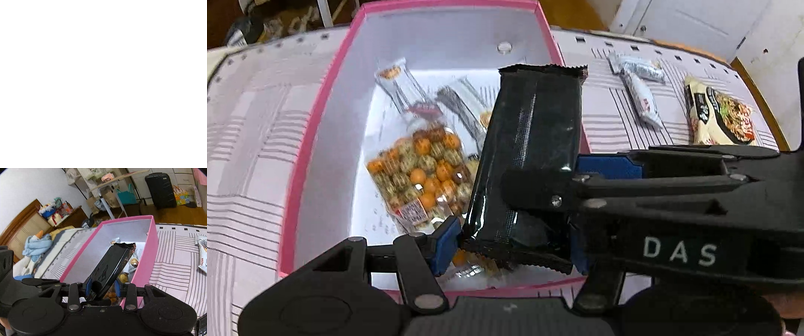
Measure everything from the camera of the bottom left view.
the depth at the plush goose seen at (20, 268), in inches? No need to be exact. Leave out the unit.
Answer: 30
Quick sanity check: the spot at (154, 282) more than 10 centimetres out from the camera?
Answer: Yes.
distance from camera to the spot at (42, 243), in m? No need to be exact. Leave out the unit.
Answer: 0.83
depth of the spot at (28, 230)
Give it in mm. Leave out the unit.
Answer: 977
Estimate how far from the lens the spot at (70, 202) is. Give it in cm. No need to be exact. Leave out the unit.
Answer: 147
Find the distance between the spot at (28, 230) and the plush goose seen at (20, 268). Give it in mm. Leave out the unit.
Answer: 533
